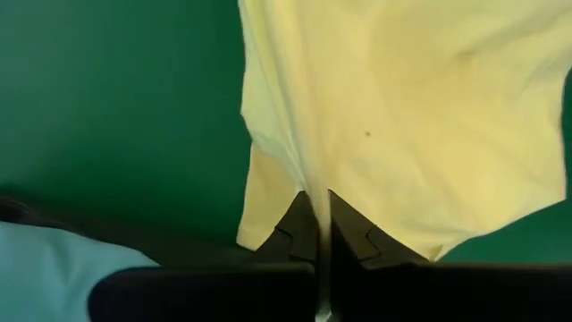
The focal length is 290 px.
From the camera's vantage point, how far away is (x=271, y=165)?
21.5 centimetres

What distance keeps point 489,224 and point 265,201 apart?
0.17m

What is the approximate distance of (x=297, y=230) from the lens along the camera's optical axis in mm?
73

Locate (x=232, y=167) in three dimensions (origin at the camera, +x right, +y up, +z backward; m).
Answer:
(-0.039, -0.004, -0.215)

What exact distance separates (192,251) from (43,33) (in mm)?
181

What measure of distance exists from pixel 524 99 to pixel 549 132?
3.4 centimetres

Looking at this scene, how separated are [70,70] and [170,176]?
9.9 cm

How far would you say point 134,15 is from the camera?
196 millimetres

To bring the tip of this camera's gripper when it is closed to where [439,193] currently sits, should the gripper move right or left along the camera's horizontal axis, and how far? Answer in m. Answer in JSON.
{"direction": "right", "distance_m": 0.102}

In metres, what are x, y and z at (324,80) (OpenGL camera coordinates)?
(0.025, 0.053, -0.188)

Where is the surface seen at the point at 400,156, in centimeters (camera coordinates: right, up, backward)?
(8.2, 0.4, -20.5)

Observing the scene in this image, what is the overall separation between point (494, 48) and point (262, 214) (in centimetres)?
20.7

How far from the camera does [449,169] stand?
217 millimetres

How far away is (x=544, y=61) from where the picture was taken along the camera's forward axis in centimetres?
20.7

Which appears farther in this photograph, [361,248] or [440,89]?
[440,89]

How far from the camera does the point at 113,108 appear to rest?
20.4 cm

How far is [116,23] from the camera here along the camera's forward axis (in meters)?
0.20

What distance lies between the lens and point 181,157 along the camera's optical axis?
212mm

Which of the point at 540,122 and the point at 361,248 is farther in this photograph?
the point at 540,122

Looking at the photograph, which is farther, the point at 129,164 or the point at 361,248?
the point at 129,164

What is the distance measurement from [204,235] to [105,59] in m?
0.14

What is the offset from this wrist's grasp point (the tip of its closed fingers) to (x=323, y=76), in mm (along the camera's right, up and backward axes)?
(14, 74, -79)

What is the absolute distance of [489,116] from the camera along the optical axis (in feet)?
0.72

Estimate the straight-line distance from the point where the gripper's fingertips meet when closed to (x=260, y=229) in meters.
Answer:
0.12

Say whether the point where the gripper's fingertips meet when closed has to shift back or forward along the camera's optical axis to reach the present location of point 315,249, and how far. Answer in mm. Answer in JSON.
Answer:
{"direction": "back", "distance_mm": 44}
